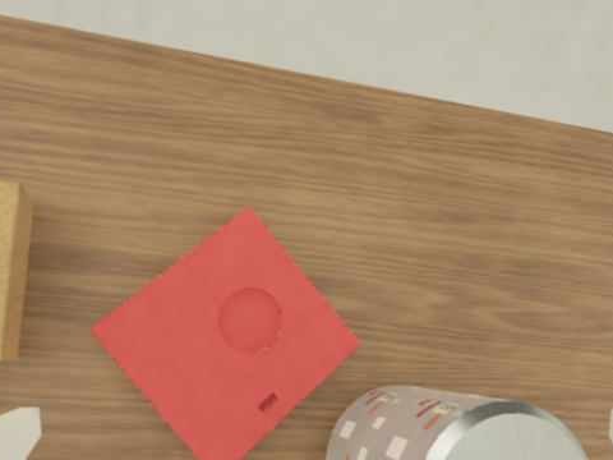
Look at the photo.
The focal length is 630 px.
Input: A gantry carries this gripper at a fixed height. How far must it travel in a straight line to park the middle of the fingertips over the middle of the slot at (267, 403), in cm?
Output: 2.7 centimetres
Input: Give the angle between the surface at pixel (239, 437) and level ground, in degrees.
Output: 0°
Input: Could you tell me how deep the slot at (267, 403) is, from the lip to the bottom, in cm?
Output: 0.6 centimetres
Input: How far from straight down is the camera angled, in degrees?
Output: 18°
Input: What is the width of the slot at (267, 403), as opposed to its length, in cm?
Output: 0.5 centimetres
